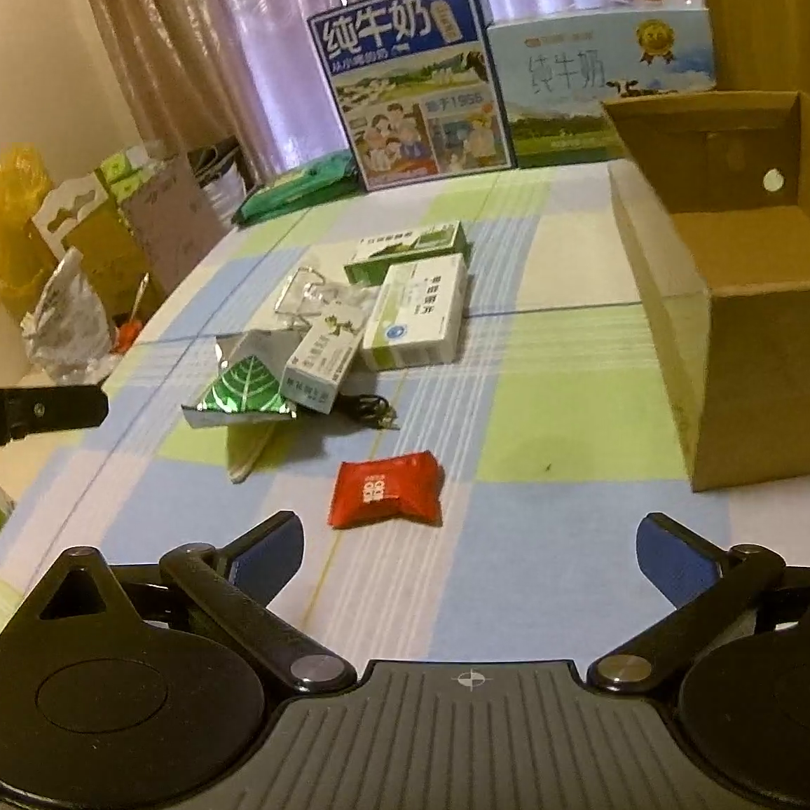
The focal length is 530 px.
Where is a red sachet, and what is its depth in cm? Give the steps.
Pixel: (395, 487)
Edge pixels: (333, 492), (440, 487)
Size in pixels = √((440 − 333)² + (492 − 487)²) = 107 px
True size ≈ 6.7 cm
Distance = focal length × true size / size in pixels = 530 × 6.7 / 107 = 33.2 cm
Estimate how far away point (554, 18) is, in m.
0.50
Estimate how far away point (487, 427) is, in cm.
34.6
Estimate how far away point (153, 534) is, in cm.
33.7
